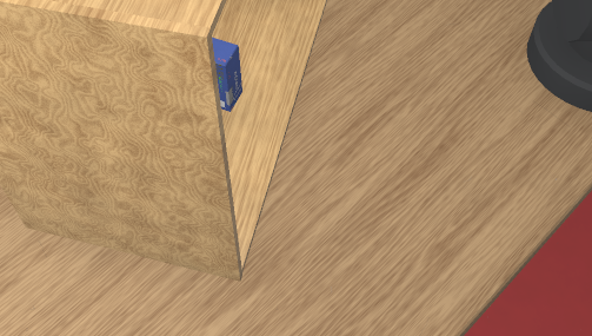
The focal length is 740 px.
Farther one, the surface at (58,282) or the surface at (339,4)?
the surface at (339,4)

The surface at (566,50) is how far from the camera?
approximately 73.3 centimeters

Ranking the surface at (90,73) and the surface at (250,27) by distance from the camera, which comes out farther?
the surface at (250,27)

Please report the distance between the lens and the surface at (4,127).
approximately 51.5 centimeters

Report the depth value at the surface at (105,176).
approximately 53.8 centimeters

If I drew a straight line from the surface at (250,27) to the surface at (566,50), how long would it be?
approximately 31.5 centimeters

